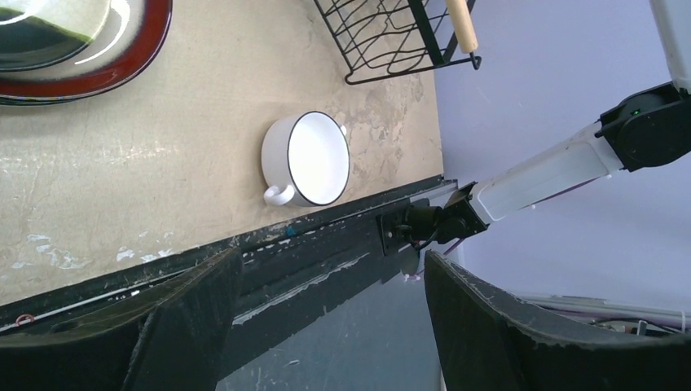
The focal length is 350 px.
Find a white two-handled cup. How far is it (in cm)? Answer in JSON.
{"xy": [305, 155], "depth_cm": 43.5}
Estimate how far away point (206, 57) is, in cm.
34.3
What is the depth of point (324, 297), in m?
0.46
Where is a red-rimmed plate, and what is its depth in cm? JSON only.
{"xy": [121, 53], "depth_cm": 25.5}
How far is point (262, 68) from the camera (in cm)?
40.1
